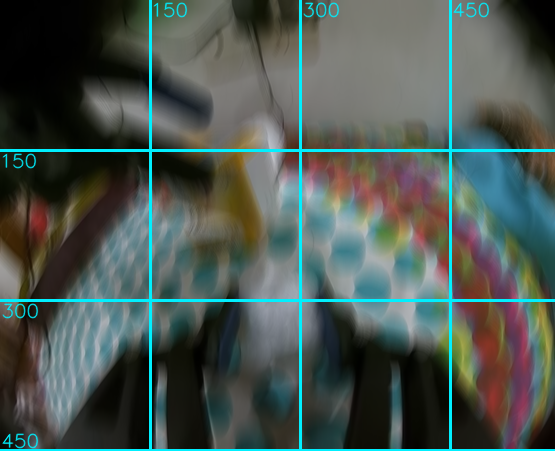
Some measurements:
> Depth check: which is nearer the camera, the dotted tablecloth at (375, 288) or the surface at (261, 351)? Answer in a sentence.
Comparing how far the dotted tablecloth at (375, 288) and the surface at (261, 351) are from the camera, the nearer is the surface at (261, 351).
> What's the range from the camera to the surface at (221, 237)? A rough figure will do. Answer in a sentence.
The surface at (221, 237) appears at a camera distance of 0.15 m.
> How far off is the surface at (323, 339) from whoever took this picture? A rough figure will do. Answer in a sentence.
From the viewpoint of this photo, the surface at (323, 339) is 0.09 m away.
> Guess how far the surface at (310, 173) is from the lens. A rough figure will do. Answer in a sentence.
Seen from the camera, the surface at (310, 173) lies at a depth of 0.21 m.
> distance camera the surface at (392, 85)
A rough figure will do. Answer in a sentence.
The distance from the camera to the surface at (392, 85) is 0.18 m.
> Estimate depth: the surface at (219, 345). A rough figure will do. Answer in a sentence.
The surface at (219, 345) lies at roughly 0.07 m from the camera.
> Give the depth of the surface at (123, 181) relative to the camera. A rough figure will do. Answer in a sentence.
The distance between the lens and the surface at (123, 181) is 0.25 m.
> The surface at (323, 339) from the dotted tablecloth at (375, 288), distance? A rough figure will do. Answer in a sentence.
From the surface at (323, 339) to the dotted tablecloth at (375, 288) it is 0.05 m.
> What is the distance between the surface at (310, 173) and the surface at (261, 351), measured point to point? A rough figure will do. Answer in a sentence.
distance from the surface at (310, 173) to the surface at (261, 351) is roughly 0.17 m
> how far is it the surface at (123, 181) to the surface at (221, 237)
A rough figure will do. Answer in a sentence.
Taking depth into account, the surface at (123, 181) and the surface at (221, 237) are 0.23 m apart.
